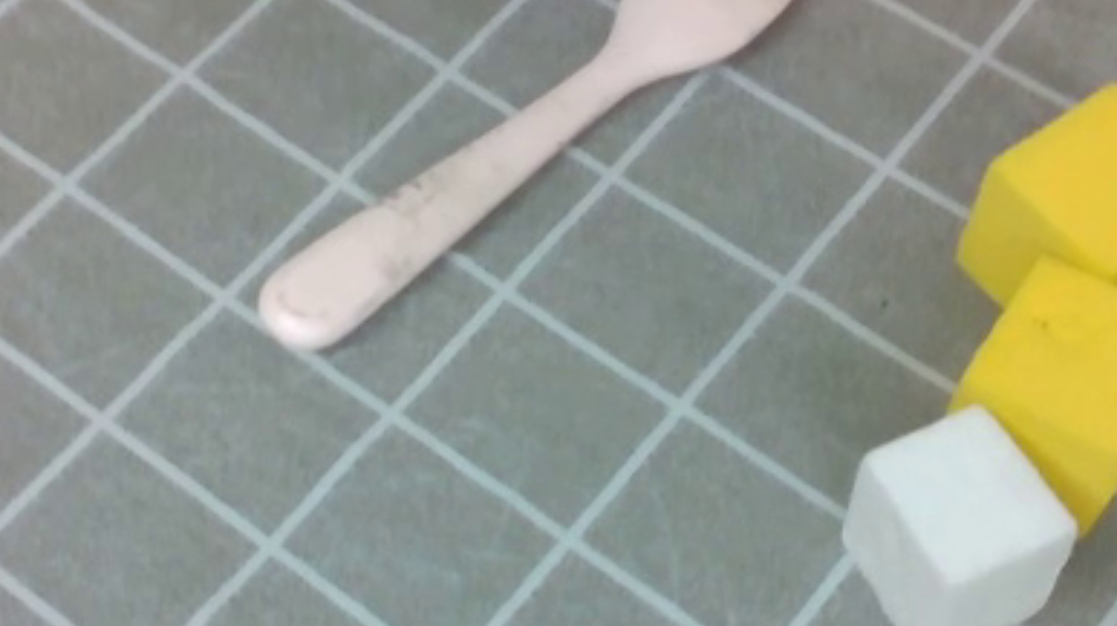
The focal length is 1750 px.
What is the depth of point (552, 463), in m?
0.375
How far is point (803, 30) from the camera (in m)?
0.421
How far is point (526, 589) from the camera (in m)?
0.364
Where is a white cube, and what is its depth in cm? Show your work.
Position in the image: (956, 532)
Edge pixels: (872, 586), (1038, 476)
Apparent span = √((1038 − 872)² + (586 − 476)²) = 199 px
True span ≈ 4.1 cm
Depth = focal length × true span / apparent span = 1750 × 4.1 / 199 = 36.1 cm
